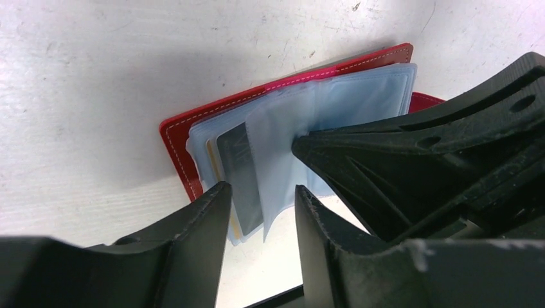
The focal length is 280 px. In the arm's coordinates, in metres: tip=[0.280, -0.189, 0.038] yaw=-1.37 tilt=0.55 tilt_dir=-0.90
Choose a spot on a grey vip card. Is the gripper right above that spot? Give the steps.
Grey vip card: at (231, 141)
Where the gripper would land: (246, 168)
Gap right in the image ≈ -0.008 m
Gap up in the image ≈ 0.021 m
Image right, in the arm's axes = (cos(yaw), sin(yaw)) = (cos(-1.37), sin(-1.37)) = (0.199, -0.980)
Image up, in the arm's axes = (-sin(yaw), cos(yaw)) = (0.980, 0.199)
Move = gap right × image right + gap up × image up = -0.008 × (0.199, -0.980) + 0.021 × (0.980, 0.199) = (0.019, 0.012) m
Goal = tip + move = (0.280, -0.189) + (0.019, 0.012) = (0.299, -0.177) m
Distance to move = √(0.019² + 0.012²) = 0.022 m
Lined up (within 0.02 m)? 0.022 ≥ 0.02, so no
